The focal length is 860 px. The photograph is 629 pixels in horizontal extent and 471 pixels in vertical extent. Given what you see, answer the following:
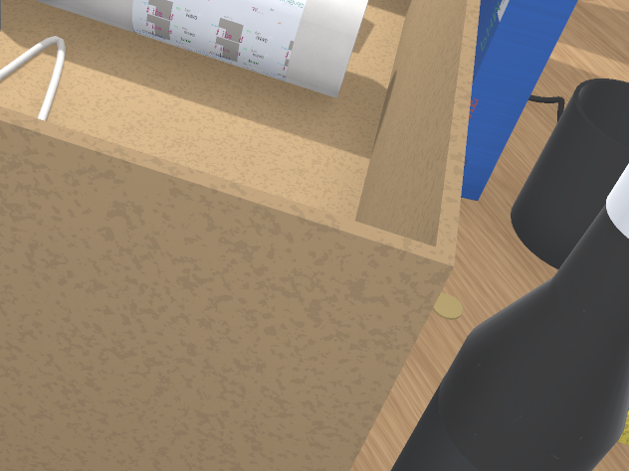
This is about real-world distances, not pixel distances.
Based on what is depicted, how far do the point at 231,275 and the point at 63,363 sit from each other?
7.0cm

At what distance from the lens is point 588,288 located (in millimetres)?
252

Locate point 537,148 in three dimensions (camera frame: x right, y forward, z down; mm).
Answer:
(175, 672, -68)

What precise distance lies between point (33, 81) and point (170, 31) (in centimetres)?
10.2

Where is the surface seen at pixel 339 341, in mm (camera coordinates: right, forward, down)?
(7, 225, 28)

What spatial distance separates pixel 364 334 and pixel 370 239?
3.2 centimetres

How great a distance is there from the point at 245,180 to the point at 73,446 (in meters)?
0.291

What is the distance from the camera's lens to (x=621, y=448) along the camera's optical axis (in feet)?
1.535

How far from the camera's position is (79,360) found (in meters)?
0.251

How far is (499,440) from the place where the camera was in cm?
27.9

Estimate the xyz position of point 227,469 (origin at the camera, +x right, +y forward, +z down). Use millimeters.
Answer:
(-28, 272, 75)

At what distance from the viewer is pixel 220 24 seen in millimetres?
591

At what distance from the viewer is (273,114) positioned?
0.611 m

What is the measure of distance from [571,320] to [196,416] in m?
0.117

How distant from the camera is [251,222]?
20.4 centimetres

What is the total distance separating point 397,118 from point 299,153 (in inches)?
5.23

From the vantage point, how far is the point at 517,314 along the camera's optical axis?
279 millimetres

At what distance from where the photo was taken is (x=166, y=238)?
21.3 cm
